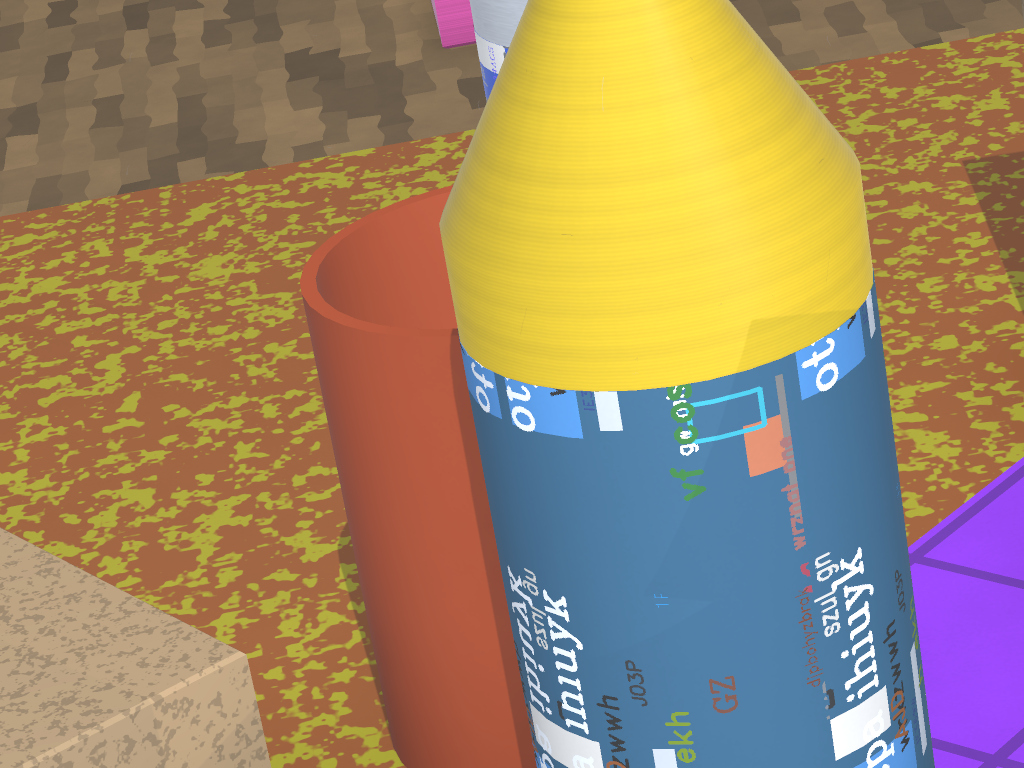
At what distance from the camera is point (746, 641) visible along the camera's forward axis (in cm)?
53.9

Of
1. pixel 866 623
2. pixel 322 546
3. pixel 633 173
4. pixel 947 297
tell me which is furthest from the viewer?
pixel 947 297

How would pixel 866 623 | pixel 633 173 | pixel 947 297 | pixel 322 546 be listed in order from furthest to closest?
pixel 947 297 → pixel 322 546 → pixel 866 623 → pixel 633 173

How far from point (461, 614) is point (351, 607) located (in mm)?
102

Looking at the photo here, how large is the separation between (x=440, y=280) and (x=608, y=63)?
14.7cm

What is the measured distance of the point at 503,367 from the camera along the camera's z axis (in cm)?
53.2

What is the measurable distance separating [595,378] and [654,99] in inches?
1.75

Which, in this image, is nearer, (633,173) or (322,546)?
(633,173)

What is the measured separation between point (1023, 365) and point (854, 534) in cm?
23.4

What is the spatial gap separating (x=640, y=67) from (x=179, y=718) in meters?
0.166

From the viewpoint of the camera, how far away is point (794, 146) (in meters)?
0.523

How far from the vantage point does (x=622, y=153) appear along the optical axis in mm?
514

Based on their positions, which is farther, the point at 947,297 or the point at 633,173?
the point at 947,297

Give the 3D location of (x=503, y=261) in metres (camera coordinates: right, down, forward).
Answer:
(-0.001, -0.019, 0.523)

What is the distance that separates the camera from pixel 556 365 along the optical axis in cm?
52.4

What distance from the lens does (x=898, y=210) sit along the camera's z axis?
0.861 metres

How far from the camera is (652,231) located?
513 mm

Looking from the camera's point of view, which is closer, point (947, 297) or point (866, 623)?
point (866, 623)

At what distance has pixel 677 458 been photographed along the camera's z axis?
20.67 inches

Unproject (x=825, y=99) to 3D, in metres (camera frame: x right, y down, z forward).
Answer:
(0.088, -0.080, 0.942)

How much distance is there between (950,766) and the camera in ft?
2.027

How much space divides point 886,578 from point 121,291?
1.263ft

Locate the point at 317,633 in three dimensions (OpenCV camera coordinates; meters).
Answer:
(-0.041, 0.053, 0.704)
